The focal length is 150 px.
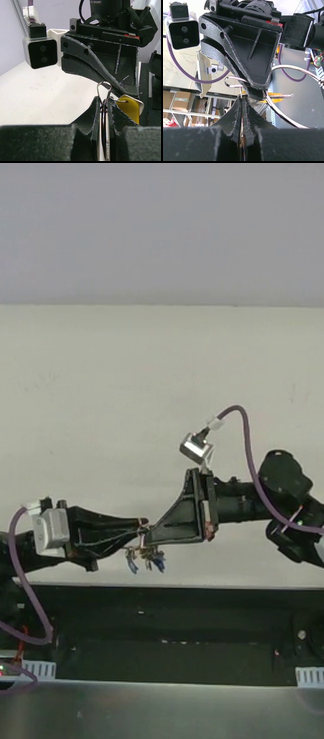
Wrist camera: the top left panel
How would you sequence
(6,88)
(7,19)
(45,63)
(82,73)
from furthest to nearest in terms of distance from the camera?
(7,19), (6,88), (45,63), (82,73)

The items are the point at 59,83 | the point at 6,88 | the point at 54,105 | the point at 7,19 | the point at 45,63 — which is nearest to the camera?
the point at 45,63

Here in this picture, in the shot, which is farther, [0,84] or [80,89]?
[0,84]

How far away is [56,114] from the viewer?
49.9 centimetres

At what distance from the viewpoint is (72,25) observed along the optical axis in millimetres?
197

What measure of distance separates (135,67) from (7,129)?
0.488 ft

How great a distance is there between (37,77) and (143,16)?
1.962 feet

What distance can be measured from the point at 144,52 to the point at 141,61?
5.1 cm

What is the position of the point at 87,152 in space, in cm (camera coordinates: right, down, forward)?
(0.2, 2.5, 5.0)

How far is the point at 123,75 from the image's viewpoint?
0.15 metres

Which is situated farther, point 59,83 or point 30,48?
point 59,83

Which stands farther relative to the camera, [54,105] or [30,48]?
[54,105]

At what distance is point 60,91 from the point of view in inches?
24.04

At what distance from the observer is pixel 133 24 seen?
250 mm

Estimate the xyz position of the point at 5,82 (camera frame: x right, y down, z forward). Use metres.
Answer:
(-0.347, 0.009, 0.762)

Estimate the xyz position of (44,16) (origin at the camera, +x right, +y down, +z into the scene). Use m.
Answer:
(-0.189, -0.344, 0.830)

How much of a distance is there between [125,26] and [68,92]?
1.278 ft

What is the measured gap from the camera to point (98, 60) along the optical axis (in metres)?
0.16

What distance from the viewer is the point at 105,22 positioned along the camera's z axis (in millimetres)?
239

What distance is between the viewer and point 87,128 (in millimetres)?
73

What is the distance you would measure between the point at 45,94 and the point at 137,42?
49.2 centimetres

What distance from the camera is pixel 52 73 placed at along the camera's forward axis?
2.486 ft

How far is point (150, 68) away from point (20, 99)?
49.7 cm
